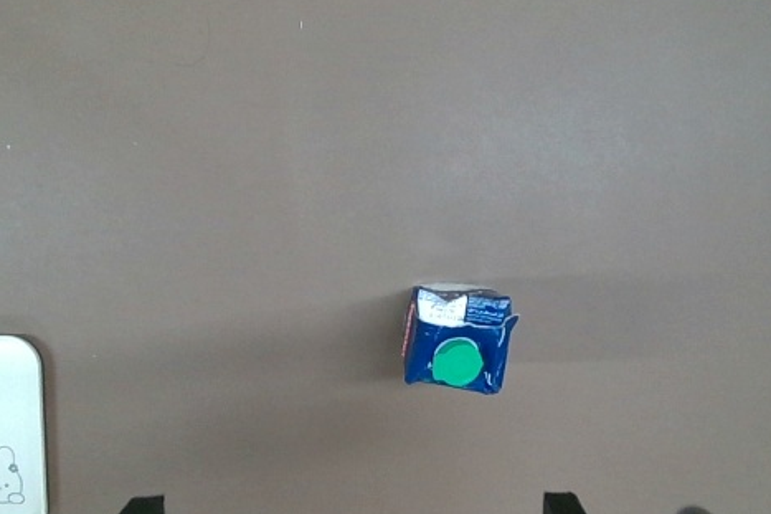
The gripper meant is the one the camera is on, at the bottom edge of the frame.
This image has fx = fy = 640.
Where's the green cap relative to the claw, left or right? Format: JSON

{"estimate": "right"}

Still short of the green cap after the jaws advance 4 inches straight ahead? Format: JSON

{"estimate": true}

